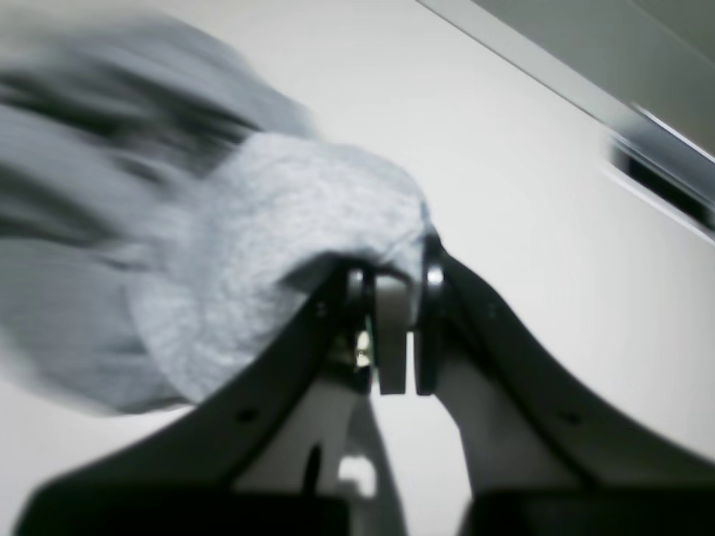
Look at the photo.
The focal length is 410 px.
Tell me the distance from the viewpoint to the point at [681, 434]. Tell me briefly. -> Roughly 35.3 cm.
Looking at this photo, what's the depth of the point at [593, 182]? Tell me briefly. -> Roughly 44.2 cm from the viewpoint.
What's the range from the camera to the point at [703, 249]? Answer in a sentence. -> Its depth is about 45.0 cm.
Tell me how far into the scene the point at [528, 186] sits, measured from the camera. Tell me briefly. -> Estimated at 41.5 cm.
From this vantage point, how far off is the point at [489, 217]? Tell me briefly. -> Roughly 39.0 cm from the viewpoint.
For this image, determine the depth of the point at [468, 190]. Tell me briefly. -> 39.4 cm, roughly.
